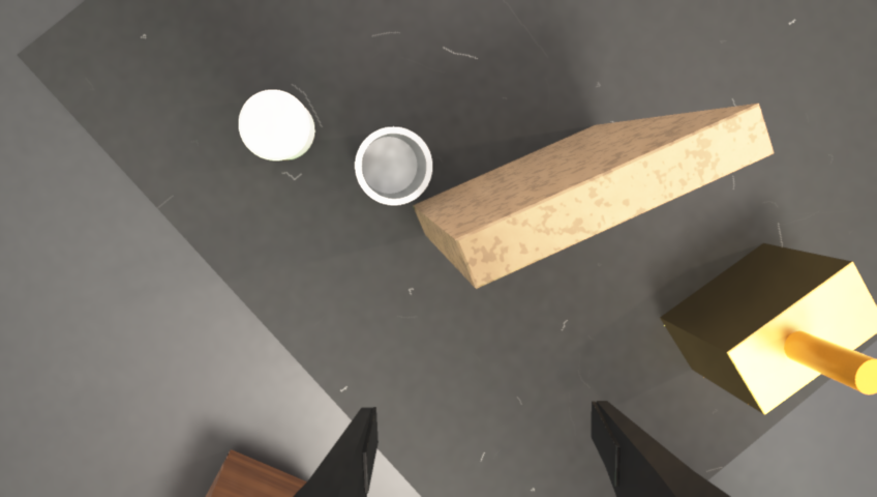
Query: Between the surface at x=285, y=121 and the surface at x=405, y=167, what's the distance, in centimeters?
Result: 7.1
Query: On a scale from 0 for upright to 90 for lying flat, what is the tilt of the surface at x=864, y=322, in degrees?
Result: 90
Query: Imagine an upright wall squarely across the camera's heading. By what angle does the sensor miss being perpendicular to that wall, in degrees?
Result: 12
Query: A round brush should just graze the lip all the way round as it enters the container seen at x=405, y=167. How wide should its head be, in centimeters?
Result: 3.0
